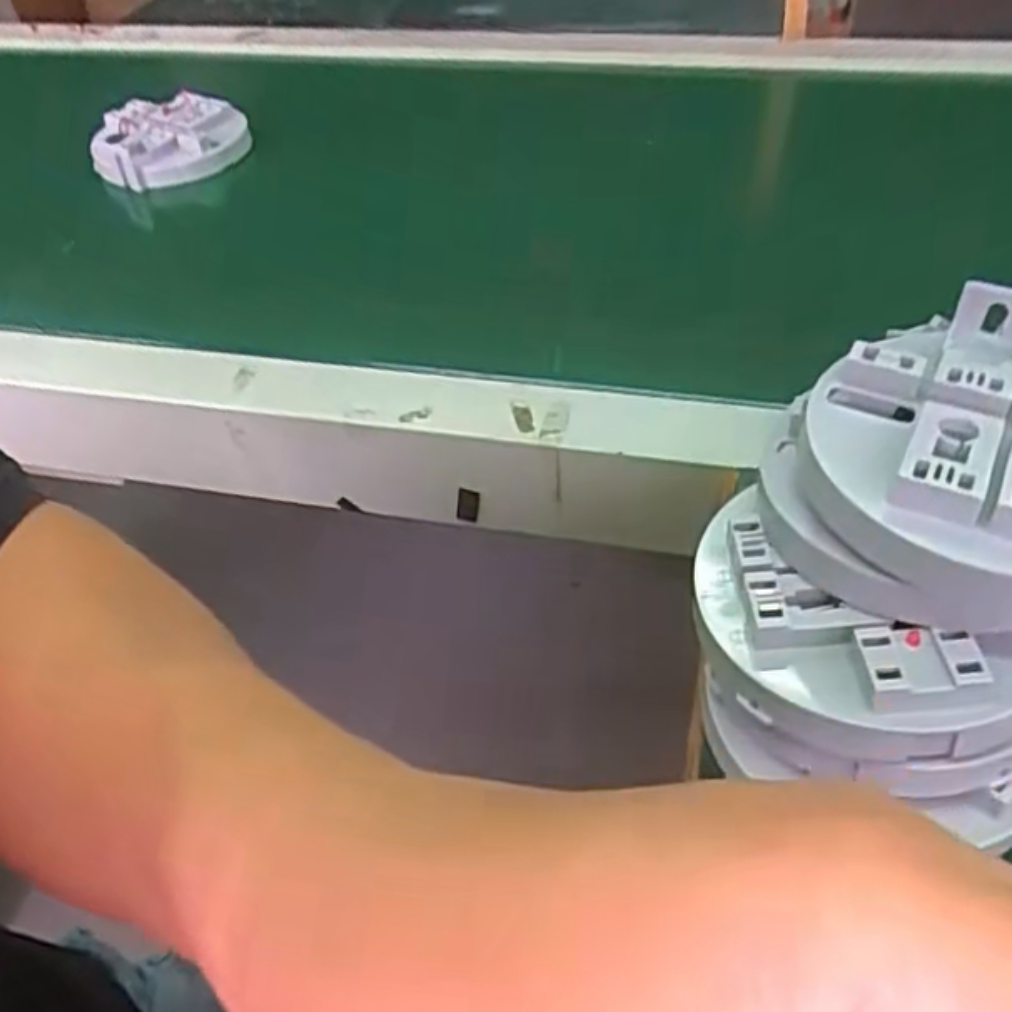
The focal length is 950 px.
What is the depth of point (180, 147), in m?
0.627
